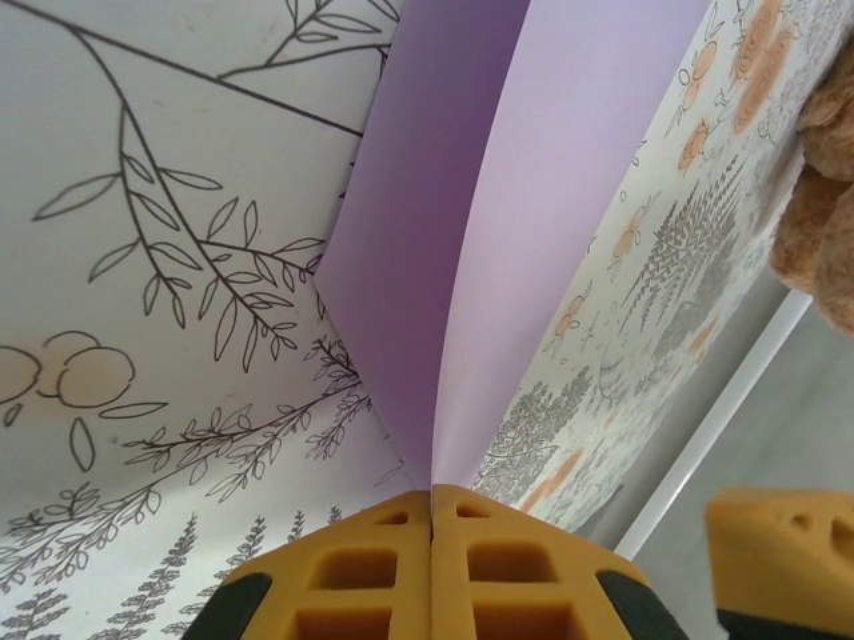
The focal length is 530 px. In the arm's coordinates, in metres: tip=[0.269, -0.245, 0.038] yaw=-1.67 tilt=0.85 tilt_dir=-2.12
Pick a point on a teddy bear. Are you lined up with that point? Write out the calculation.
Teddy bear: pixel (817, 200)
Going straight down, the gripper lands at: (328, 420)
Error right in the image ≈ 0.353 m
Error up in the image ≈ -0.097 m (measured in the arm's xy plane; from this camera angle, the point appears above the landing spot)
Image right, in the arm's axes = (cos(yaw), sin(yaw)) = (cos(-1.67), sin(-1.67)) = (-0.099, -0.995)
Image up, in the arm's axes = (-sin(yaw), cos(yaw)) = (0.995, -0.099)
Move = error right · image right + error up · image up = 0.353 · (-0.099, -0.995) + (-0.097) · (0.995, -0.099) = (-0.131, -0.342) m
Goal = tip + move = (0.269, -0.245) + (-0.131, -0.342) = (0.138, -0.587) m
Length of the move = √((-0.131)² + (-0.342)²) = 0.366 m
Lined up (within 0.02 m)? 0.366 ≥ 0.02, so no
